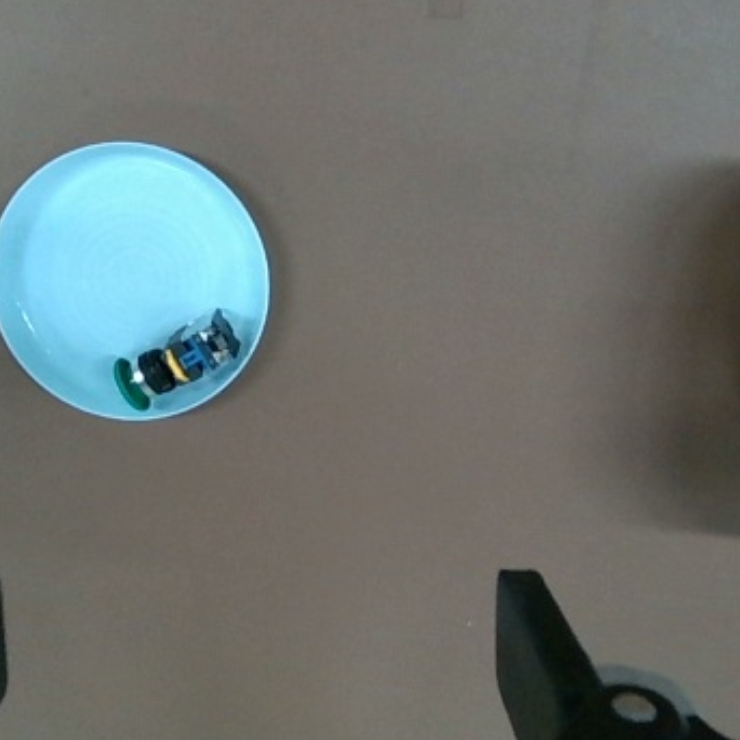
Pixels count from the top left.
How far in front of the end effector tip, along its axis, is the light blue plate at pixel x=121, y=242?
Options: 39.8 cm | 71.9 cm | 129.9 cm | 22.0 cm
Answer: 39.8 cm
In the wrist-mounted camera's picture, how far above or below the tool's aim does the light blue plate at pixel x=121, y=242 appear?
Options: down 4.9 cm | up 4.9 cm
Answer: up 4.9 cm
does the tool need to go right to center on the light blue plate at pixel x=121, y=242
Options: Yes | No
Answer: No
